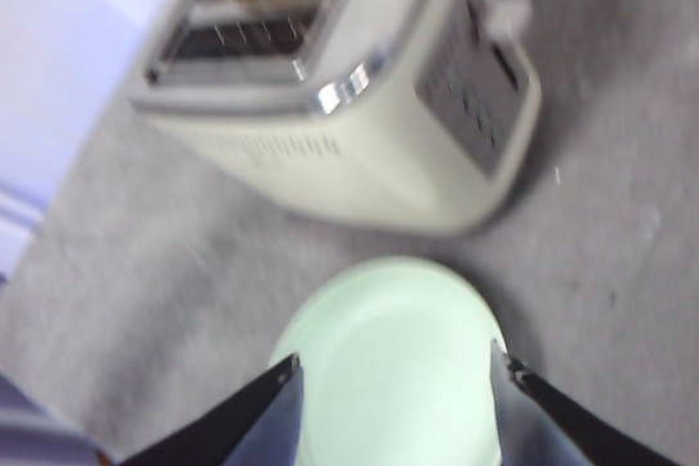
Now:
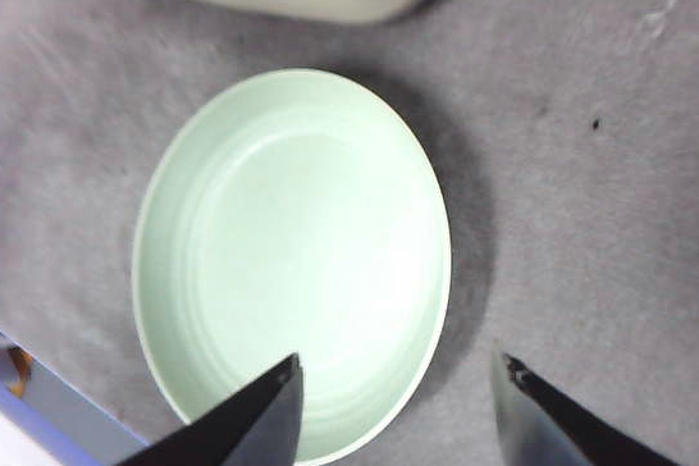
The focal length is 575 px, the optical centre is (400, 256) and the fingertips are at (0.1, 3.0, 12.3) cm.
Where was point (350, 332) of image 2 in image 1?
[426, 457]
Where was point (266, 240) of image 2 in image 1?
[366, 386]
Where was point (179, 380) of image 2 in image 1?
out of view
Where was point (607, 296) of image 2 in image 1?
[631, 416]
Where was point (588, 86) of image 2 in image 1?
[605, 273]
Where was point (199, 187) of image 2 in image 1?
[314, 347]
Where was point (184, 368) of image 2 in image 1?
out of view
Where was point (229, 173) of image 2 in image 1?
[340, 337]
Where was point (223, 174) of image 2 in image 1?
[335, 338]
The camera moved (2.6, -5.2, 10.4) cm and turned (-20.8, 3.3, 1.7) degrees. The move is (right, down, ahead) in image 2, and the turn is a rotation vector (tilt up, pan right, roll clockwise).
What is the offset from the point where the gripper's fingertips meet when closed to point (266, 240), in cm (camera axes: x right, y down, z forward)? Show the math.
Same point in image 1: (366, 386)
Lens distortion: small
With the camera's turn undone = (366, 386) rotated by (20.8, -3.3, -1.7) degrees = (334, 176)
Disparity in x = 334 - 266 = 68 px
Pixels from centre = 334 - 400 = -66 px
Depth = (focal length * move right - pixels from centre * move ahead) / disparity = (575 * 2.6 - (-66) * 10.4) / 68 = (1495 - (-686.4)) / 68 = 2181.4 / 68 = 32.1 cm
Right of the camera = (x - centre x) * depth / focal length = (266 - 400) * 32.1 / 575 = -7.5 cm
Down from the camera = (y - centre y) * depth / focal length = (240 - 256) * 32.1 / 575 = -0.9 cm
From the fingertips = (right, down, depth) - fingertips = (-7.5, -0.9, 32.1) - (0.1, 3.0, 12.3) = (-7.6, -3.9, 19.8) cm
If I closed now, would that point be between the fingertips? no
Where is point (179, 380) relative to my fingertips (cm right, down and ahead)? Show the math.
Same point in image 1: out of view, so can't triangulate
Depth ≈ 32.0 cm
Right of the camera = (x - centre x) * depth / focal length = (179 - 400) * 32.0 / 575 = -12.3 cm
Down from the camera = (y - centre y) * depth / focal length = (380 - 256) * 32.0 / 575 = 6.9 cm
From the fingertips = (right, down, depth) - fingertips = (-12.3, 6.9, 32.0) - (0.1, 3.0, 12.3) = (-12.4, 3.9, 19.7) cm
If I closed now, would that point be between the fingertips? no
